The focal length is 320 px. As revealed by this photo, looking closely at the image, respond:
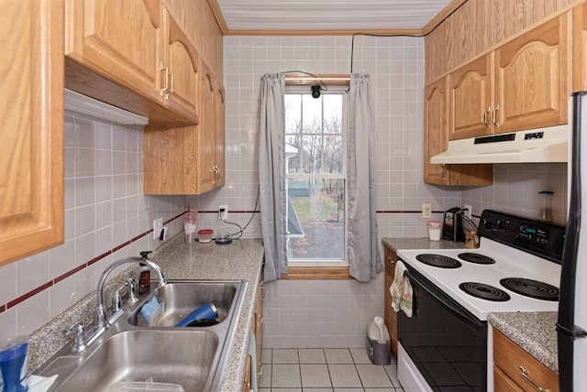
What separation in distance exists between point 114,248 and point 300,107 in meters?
1.75

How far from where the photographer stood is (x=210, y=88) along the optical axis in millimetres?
2018

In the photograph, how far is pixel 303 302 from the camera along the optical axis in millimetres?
2572

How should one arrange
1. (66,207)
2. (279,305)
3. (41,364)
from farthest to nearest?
(279,305) → (66,207) → (41,364)

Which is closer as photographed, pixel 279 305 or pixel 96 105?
pixel 96 105

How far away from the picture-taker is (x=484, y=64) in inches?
72.1

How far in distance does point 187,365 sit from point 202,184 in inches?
39.8

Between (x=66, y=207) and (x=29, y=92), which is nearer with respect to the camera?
(x=29, y=92)

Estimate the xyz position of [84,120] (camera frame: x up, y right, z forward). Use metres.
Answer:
(0.31, -0.85, 1.29)

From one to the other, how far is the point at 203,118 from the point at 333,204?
1312mm

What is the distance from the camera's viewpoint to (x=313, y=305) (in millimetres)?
2576

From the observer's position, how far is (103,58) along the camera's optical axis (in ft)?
2.64

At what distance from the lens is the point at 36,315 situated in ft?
3.30

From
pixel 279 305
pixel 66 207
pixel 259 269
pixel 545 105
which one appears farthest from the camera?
pixel 279 305

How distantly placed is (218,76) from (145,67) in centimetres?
133

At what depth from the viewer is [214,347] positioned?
1.12 m

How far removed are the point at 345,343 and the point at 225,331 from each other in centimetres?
172

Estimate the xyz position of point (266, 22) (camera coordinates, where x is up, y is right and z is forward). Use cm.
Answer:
(130, -20, 237)

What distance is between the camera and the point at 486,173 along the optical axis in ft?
7.46

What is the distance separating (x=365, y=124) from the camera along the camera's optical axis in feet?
7.97

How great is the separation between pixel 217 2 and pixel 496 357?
248 cm

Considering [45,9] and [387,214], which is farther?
[387,214]

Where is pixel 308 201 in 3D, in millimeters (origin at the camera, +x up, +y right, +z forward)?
(-50, 127, 2666)
